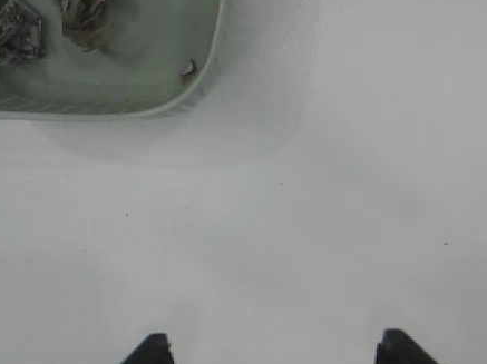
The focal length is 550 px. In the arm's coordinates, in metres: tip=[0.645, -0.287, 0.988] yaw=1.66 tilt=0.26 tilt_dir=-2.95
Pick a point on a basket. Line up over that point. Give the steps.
Basket: pixel (128, 92)
Where the gripper would land: (273, 221)
Offset right in the image: about -0.081 m
Offset up in the image: about 0.071 m
Image right, in the arm's axes = (cos(yaw), sin(yaw)) = (cos(1.66), sin(1.66)) = (-0.089, 0.996)
Image up, in the arm's axes = (-sin(yaw), cos(yaw)) = (-0.996, -0.089)
Move = offset right * image right + offset up * image up = -0.081 * (-0.089, 0.996) + 0.071 * (-0.996, -0.089) = (-0.064, -0.087) m
New position = tip + move = (0.645, -0.287) + (-0.064, -0.087) = (0.581, -0.374) m
Length of the move = sqrt((-0.064)^2 + (-0.087)^2) = 0.108 m
Lined up to begin with (within 0.02 m)? 0.108 >= 0.02, so no
